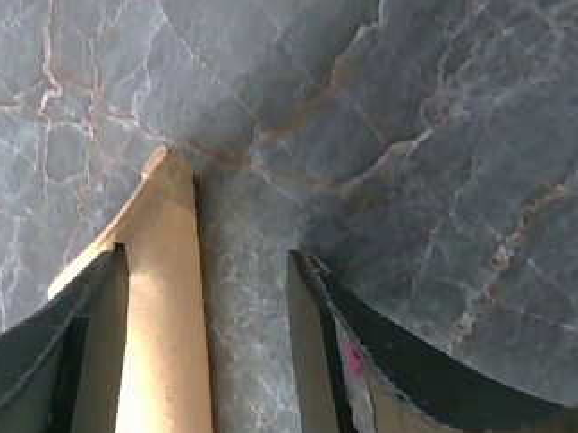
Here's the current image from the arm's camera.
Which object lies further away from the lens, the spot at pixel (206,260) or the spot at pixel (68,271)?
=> the spot at pixel (68,271)
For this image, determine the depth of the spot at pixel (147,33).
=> around 16 cm
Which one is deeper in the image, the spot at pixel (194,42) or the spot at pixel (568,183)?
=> the spot at pixel (194,42)
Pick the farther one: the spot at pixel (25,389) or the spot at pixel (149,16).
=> the spot at pixel (149,16)
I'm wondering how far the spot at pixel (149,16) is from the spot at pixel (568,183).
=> around 9 cm
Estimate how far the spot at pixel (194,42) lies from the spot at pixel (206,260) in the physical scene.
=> around 5 cm
